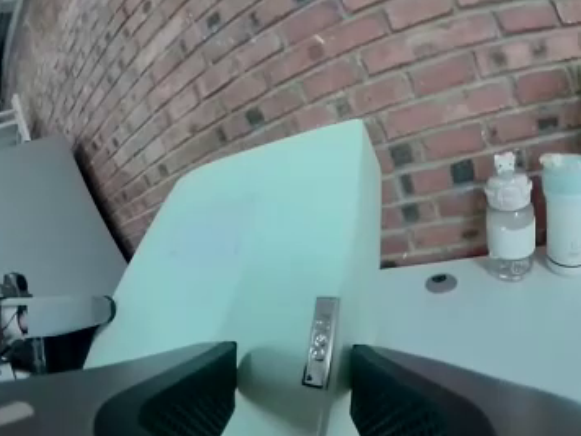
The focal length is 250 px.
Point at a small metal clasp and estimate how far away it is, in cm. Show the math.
Location: (323, 345)
Endpoints: (315, 388), (328, 297)
Apparent span = sqrt((328 - 315)**2 + (388 - 297)**2) = 92 px
True span ~ 3.5 cm
Distance from the camera = focal length * true span / apparent span = 250 * 3.5 / 92 = 9.5 cm
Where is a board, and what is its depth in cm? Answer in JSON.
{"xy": [257, 237], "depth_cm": 12.6}
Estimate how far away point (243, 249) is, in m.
0.126
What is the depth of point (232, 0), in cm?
39.3
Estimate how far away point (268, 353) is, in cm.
9.7
